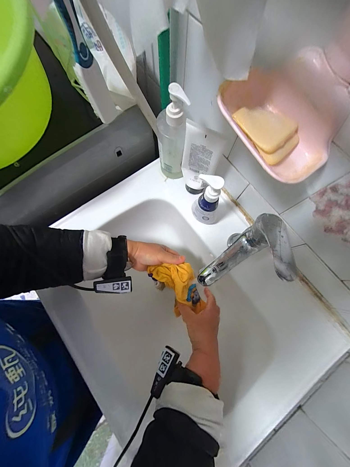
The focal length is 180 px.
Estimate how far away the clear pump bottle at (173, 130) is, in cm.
36.7
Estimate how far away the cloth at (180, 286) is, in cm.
40.4
